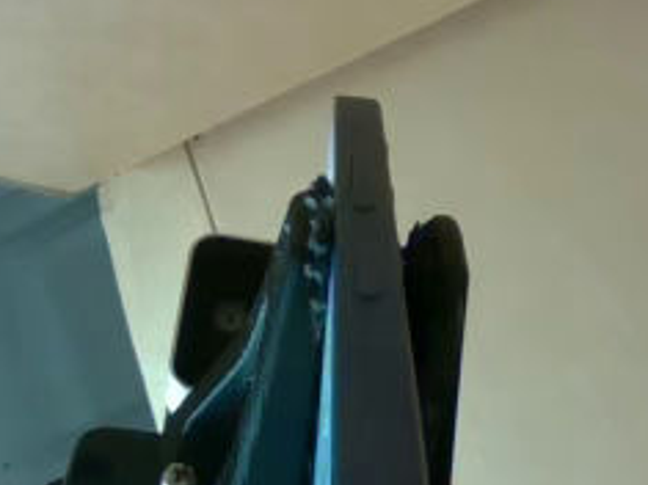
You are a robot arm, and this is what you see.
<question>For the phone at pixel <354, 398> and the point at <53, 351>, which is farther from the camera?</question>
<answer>The point at <53, 351>.</answer>
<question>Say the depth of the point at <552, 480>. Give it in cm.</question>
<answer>90.2cm.</answer>
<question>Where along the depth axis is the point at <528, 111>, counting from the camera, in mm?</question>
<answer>883mm.</answer>
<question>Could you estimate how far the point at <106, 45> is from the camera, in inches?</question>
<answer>26.5in.</answer>
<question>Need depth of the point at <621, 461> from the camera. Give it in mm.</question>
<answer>886mm.</answer>
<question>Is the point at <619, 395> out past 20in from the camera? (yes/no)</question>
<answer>Yes.</answer>
